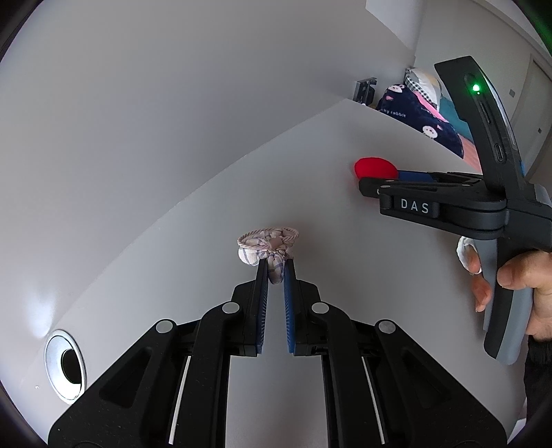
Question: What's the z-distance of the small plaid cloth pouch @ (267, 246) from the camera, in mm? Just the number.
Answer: 121

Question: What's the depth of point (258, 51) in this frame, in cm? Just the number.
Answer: 14.6

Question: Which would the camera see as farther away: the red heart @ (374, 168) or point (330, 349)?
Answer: red heart @ (374, 168)

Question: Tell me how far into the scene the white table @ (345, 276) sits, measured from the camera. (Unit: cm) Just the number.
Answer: 14.3

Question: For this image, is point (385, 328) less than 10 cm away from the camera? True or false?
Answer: true

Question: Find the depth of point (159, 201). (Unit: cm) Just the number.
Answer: 15.3

